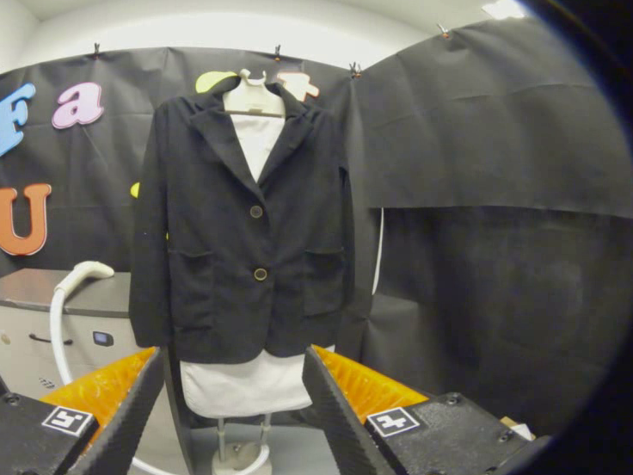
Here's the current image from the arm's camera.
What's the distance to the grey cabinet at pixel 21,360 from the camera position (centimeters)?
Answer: approximately 28 cm
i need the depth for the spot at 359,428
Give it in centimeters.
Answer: approximately 7 cm
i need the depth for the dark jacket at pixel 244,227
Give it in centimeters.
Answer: approximately 47 cm
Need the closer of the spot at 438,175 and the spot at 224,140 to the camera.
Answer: the spot at 224,140
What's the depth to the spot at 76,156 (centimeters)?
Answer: approximately 65 cm
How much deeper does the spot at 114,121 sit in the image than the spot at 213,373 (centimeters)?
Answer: approximately 27 cm
